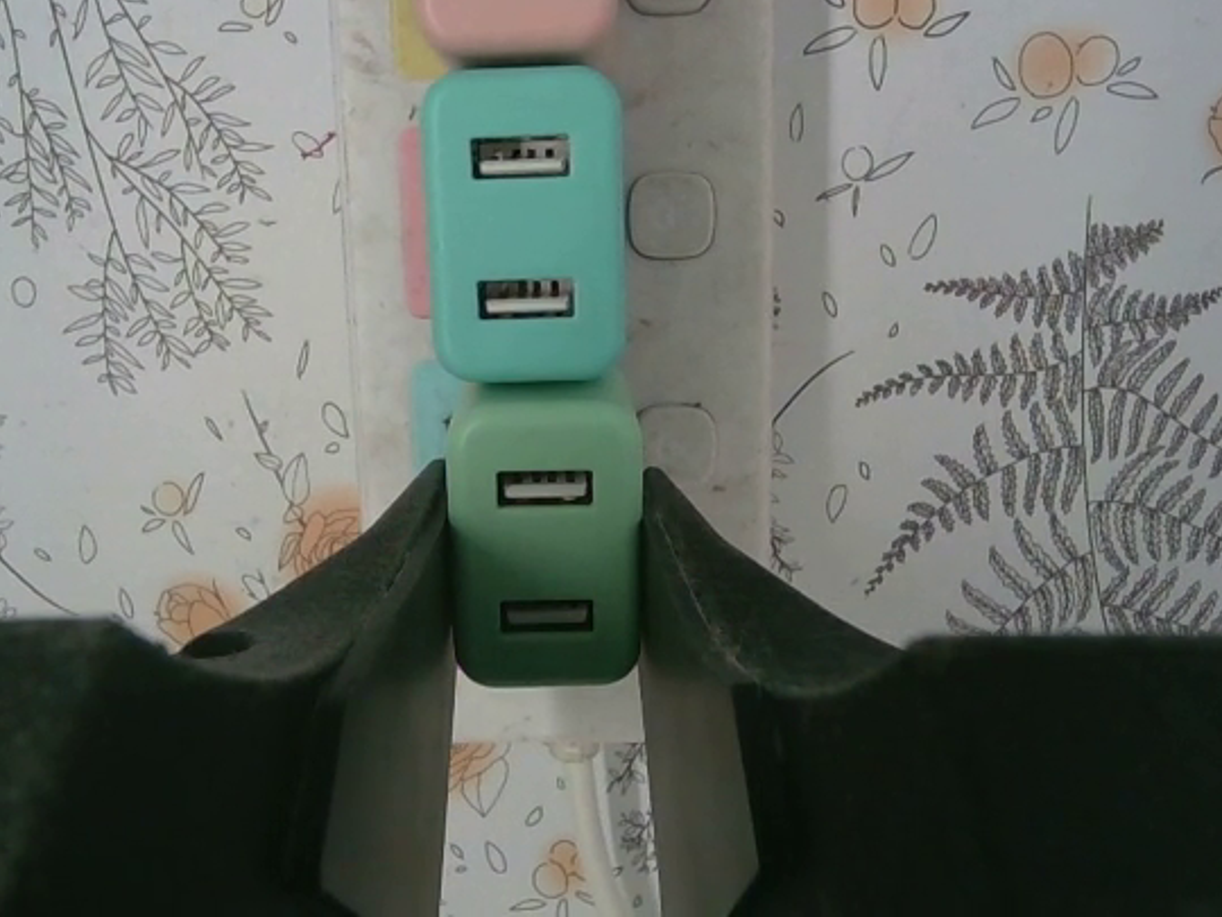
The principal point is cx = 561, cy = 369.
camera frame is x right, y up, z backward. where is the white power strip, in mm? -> (22, 53, -154)
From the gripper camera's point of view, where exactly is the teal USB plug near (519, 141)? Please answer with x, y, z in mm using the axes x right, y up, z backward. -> (-5, 29, -113)
